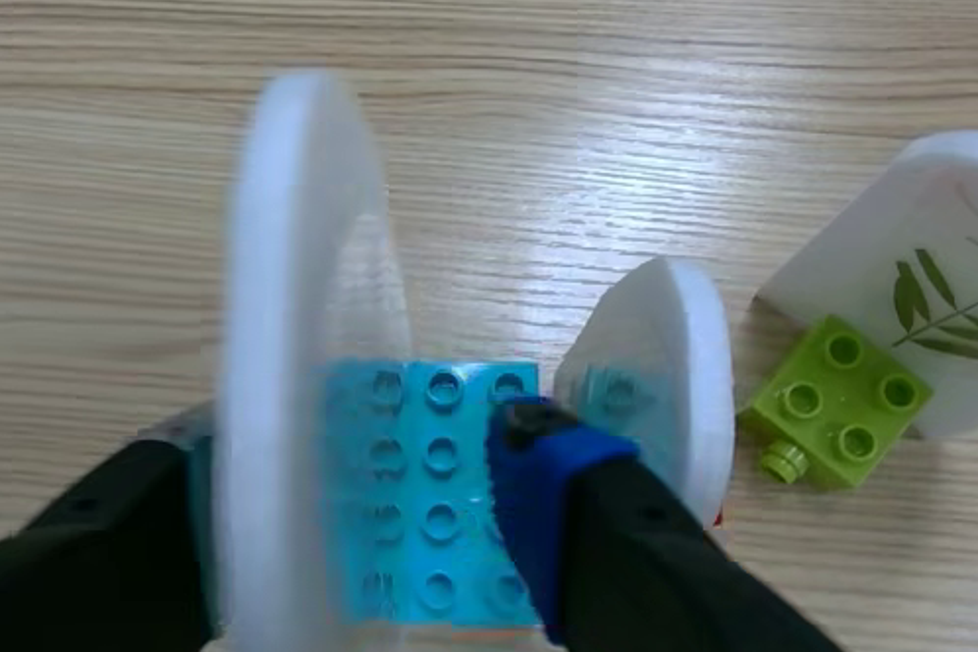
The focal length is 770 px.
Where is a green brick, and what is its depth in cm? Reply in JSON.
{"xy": [835, 395], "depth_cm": 19.3}
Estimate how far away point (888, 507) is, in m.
0.209
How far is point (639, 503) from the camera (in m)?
0.079
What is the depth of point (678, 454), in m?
0.103
